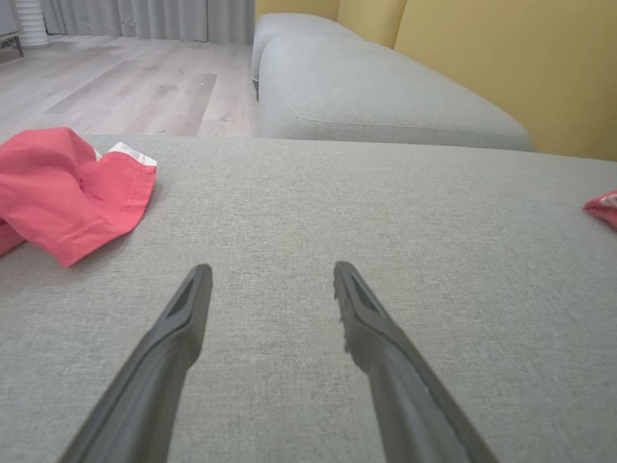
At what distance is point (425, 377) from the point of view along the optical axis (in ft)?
0.22

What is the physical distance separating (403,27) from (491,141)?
1.05 metres

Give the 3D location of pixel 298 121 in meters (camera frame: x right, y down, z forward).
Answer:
(-0.021, -0.219, 0.637)

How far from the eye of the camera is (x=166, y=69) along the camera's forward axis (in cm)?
215.2

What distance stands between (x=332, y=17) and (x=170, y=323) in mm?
2974

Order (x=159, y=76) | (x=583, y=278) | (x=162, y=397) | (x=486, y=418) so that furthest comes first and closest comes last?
(x=159, y=76) → (x=583, y=278) → (x=486, y=418) → (x=162, y=397)

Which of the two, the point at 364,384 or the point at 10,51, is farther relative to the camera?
the point at 10,51

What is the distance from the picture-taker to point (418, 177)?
0.35 meters

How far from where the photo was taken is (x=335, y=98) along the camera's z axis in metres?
0.67

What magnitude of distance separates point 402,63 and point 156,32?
10.617 feet

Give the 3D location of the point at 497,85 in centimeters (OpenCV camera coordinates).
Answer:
(50.4, -39.1, 90.0)

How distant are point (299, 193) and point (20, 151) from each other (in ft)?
0.70

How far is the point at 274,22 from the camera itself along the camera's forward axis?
196.3 centimetres

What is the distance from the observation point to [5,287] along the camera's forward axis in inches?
6.81

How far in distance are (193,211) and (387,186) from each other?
0.19m

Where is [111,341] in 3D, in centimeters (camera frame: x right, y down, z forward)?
(-10.9, 6.1, 15.9)

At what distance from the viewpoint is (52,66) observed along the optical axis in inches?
77.47

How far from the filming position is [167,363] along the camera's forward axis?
68mm

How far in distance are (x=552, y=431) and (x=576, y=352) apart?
0.196ft

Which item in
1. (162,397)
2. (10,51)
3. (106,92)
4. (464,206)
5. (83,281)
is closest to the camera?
(162,397)

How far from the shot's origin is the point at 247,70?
2.37 meters

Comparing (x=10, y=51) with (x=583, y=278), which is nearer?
(x=583, y=278)
